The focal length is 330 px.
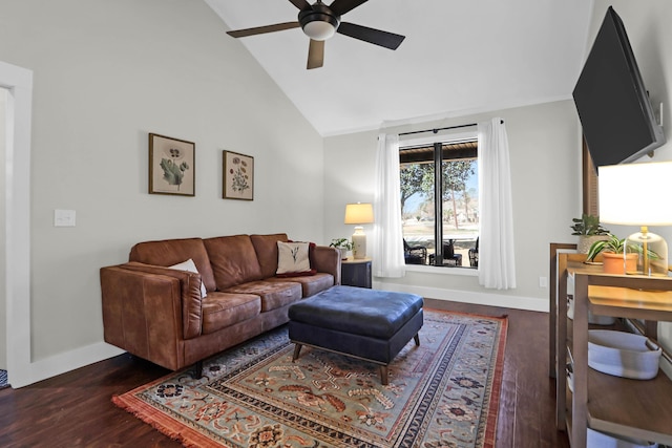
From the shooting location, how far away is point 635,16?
1.89 meters

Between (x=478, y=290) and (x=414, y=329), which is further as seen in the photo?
(x=478, y=290)

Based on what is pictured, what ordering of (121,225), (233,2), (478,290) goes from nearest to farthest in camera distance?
(121,225)
(233,2)
(478,290)

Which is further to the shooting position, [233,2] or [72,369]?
[233,2]

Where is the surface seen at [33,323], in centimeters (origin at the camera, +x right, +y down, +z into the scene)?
(-205, 68, 223)

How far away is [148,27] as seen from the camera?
9.54ft

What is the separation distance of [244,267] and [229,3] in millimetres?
2771

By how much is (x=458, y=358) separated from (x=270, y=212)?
280 centimetres

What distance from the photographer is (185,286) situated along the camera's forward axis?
2119 millimetres

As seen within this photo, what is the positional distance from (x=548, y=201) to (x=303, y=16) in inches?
130

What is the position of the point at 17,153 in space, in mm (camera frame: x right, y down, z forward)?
(-2075, -458, 2145)

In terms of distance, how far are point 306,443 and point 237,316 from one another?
113 centimetres

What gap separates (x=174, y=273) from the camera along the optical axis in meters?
2.21

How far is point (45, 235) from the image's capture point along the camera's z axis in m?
2.29

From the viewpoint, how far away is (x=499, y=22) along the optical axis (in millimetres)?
3020

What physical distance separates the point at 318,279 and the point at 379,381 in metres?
1.46

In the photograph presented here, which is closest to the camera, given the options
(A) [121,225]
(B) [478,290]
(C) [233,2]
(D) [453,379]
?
(D) [453,379]

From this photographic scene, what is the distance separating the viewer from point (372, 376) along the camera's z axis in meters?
2.24

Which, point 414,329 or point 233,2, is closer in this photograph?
point 414,329

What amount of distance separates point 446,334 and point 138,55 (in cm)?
369

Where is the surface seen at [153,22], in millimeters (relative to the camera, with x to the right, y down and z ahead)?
(-1633, -1807, 2951)

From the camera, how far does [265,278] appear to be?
3621 mm

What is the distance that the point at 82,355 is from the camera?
2.46m
